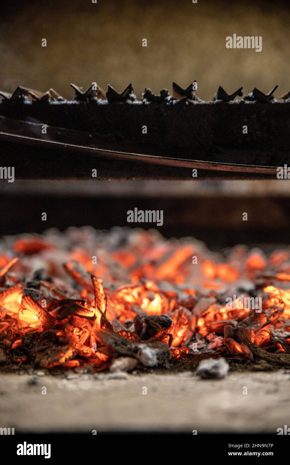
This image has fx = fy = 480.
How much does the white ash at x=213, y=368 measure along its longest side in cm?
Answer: 2.8 cm.
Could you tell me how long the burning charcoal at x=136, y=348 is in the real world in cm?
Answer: 6.9 cm.
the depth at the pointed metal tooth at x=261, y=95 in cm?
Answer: 43.3 cm.
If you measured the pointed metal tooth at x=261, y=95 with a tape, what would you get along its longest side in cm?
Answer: 2.7 cm.
